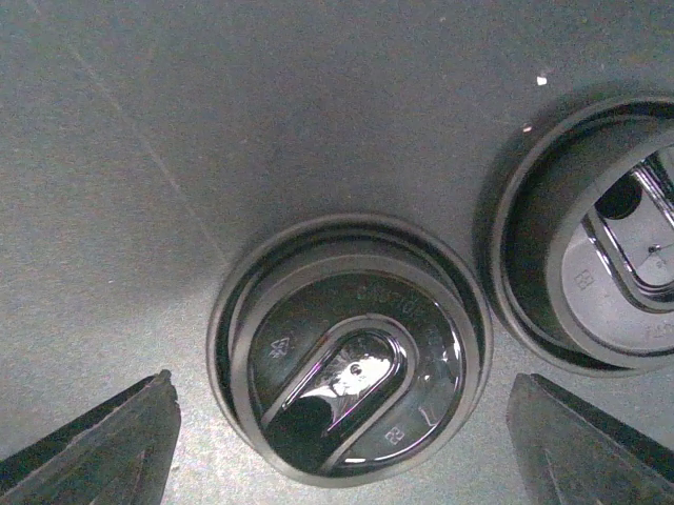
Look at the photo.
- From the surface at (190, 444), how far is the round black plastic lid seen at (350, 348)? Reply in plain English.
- Best guess: 7.0 centimeters.
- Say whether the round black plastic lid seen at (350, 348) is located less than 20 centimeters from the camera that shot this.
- yes
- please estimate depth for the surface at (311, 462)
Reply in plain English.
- It's 11.5 centimeters away.
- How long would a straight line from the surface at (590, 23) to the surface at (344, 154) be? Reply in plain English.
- Around 8.1 centimeters, point to point.
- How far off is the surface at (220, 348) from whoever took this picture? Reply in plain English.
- Depth: 12.9 centimeters.
